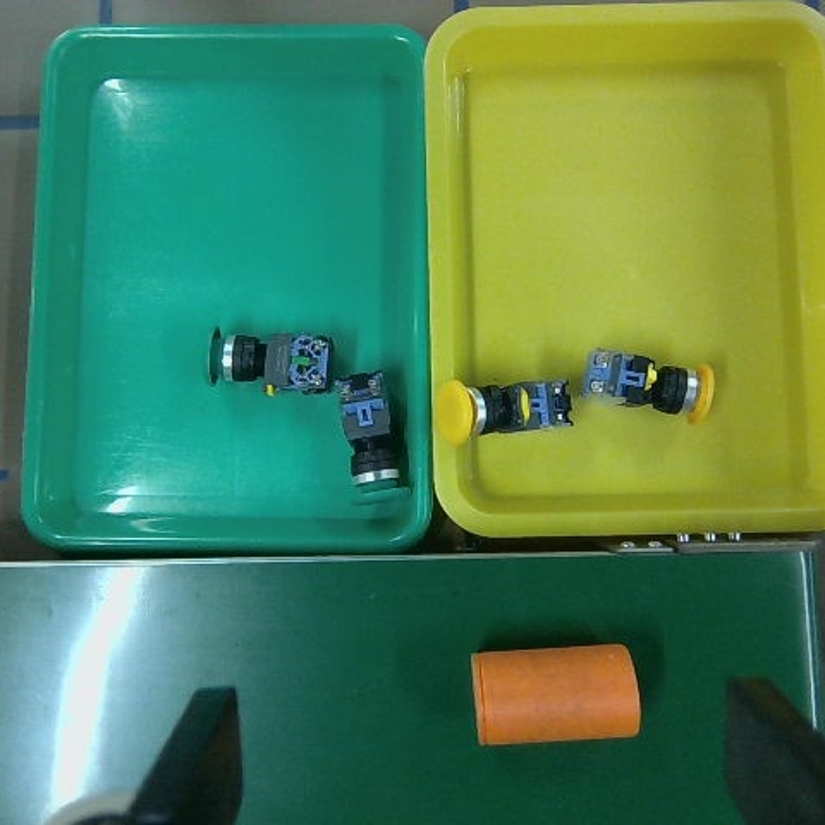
To bring the tool in line with the yellow buttons at pixel (648, 382), nudge it right.
In the wrist camera view, aligning the jaws with the green buttons at pixel (267, 358) takes a move of 10.5 cm left and 5.4 cm up.
For the fingertips to be even with the yellow buttons at pixel (648, 382), the arm must advance 32.3 cm.
The axial distance from the jaws to the green buttons at pixel (267, 358) is 33.7 cm.
